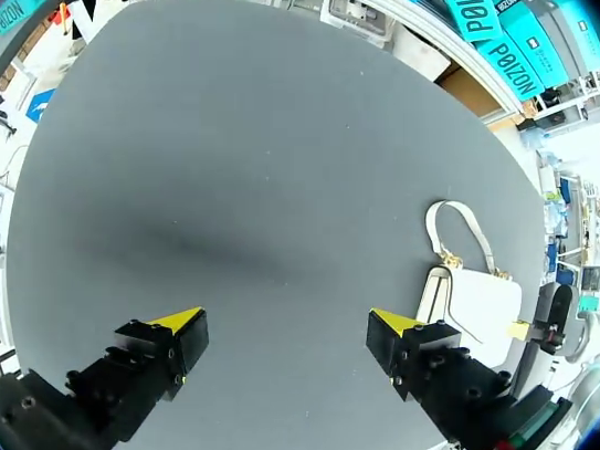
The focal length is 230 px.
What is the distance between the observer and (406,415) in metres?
0.248

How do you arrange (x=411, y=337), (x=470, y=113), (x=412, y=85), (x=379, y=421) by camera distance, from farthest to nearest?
(x=470, y=113) → (x=412, y=85) → (x=379, y=421) → (x=411, y=337)

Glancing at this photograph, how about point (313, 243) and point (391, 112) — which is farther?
point (391, 112)

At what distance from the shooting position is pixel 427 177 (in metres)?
0.275

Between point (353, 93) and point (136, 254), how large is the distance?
30.2cm

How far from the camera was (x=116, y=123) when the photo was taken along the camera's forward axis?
0.587ft

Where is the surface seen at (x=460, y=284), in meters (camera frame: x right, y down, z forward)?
(0.224, 0.080, 0.262)

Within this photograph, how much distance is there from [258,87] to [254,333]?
0.256m

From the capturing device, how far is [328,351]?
0.731 feet

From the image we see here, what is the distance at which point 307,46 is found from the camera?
24.6 centimetres

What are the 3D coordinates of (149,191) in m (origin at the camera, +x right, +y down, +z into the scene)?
(-0.142, -0.033, 0.188)

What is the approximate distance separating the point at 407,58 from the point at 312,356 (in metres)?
1.289

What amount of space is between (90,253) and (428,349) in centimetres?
27.8

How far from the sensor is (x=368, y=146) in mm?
252

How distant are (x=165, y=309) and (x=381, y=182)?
0.863 feet

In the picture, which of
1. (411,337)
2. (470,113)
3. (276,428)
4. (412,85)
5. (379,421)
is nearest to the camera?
(411,337)

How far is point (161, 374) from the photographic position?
0.057 meters

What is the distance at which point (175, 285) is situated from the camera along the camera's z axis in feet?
0.619

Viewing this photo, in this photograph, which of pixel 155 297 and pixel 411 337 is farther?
pixel 155 297

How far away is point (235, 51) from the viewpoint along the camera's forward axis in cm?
22.0

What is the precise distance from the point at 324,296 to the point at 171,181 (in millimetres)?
186

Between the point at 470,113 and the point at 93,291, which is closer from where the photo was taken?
the point at 93,291

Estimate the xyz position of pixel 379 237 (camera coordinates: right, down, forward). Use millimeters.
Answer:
(87, 13, 247)
